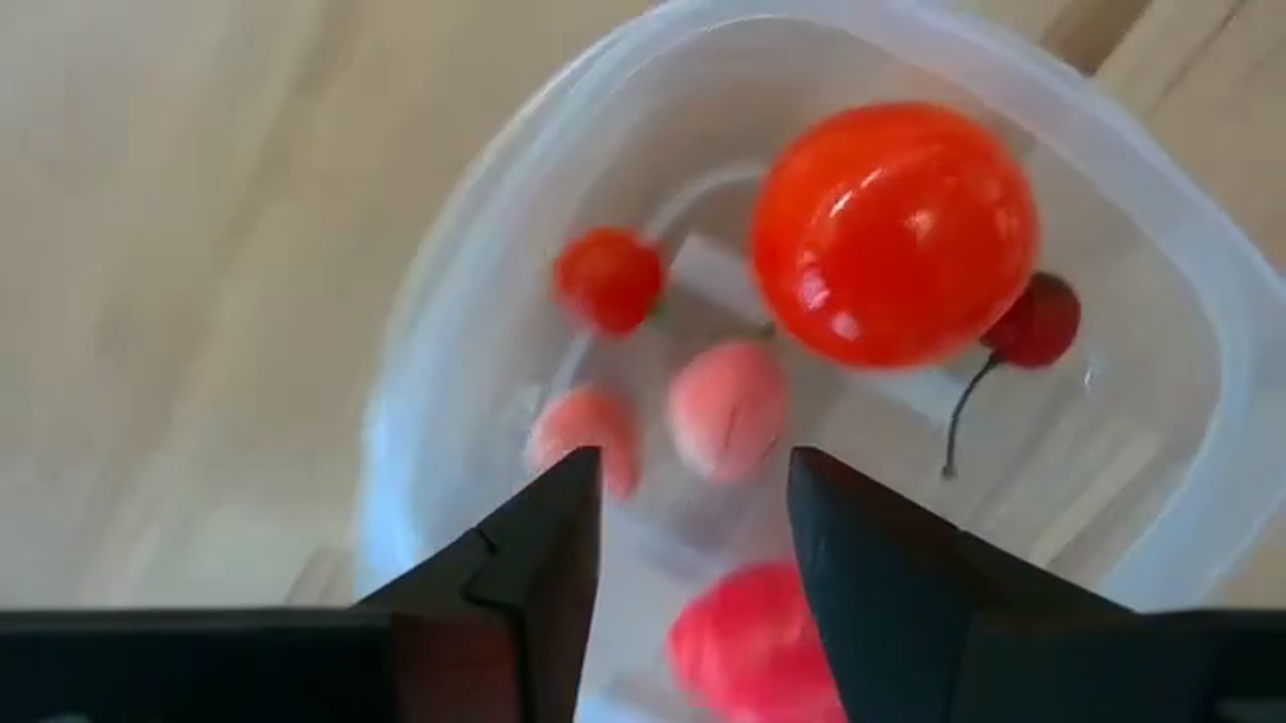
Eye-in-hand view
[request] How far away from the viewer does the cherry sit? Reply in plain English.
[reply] Roughly 14.3 cm.
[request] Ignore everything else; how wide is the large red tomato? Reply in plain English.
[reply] I'd put it at 5.3 cm.
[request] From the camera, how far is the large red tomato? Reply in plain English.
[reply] Depth: 11.6 cm.
